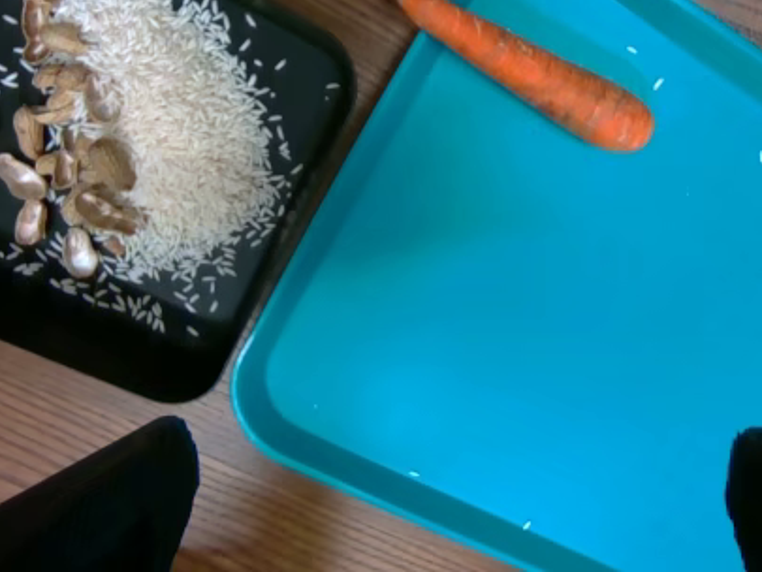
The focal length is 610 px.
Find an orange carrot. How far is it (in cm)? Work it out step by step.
Pixel: (582, 100)
Opposite edges: (408, 16), (650, 137)
Size in pixels = √((650 − 408)² + (137 − 16)²) = 271 px
True size ≈ 12.1 cm
Distance from the camera = focal length × true size ÷ size in pixels = 610 × 12.1 ÷ 271 = 27.2 cm
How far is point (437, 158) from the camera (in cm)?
29.9
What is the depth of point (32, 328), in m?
0.284
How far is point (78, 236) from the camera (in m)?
0.292
